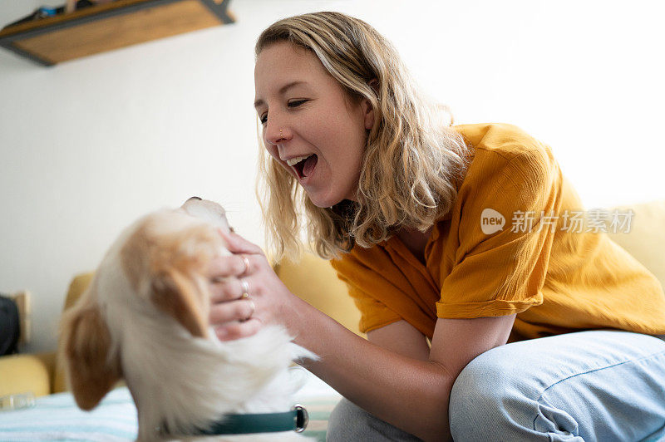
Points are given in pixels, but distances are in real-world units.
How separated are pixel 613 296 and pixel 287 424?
76 centimetres

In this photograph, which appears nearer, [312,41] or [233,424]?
[233,424]

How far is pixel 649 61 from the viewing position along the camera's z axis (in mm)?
2102

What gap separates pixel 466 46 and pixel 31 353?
2531 millimetres

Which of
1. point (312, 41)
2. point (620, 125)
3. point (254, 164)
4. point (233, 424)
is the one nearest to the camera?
point (233, 424)

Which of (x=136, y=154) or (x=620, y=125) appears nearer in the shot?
(x=620, y=125)

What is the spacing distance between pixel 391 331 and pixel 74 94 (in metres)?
2.32

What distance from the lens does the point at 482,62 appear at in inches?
88.3

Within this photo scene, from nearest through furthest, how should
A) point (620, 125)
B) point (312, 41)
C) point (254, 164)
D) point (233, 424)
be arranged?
1. point (233, 424)
2. point (312, 41)
3. point (620, 125)
4. point (254, 164)

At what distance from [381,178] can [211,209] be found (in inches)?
14.7

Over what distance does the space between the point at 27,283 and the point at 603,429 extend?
108 inches

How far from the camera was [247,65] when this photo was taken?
8.36 feet

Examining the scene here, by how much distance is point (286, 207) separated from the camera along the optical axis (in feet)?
4.21

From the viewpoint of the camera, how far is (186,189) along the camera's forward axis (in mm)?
2590

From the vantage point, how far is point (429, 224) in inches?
39.7

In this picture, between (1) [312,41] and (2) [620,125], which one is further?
(2) [620,125]

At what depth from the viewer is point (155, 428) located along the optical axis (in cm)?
64

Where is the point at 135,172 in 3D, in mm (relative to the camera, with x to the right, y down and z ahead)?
(-994, -245, 2656)

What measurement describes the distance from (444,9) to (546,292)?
1.65 m

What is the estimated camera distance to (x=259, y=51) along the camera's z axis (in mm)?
1104

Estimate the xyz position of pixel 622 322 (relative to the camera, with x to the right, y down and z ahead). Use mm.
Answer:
(583, 205, 1062)

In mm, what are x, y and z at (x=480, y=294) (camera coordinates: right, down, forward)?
(256, 127, 915)

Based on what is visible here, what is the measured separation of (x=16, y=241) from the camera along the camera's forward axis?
9.09ft
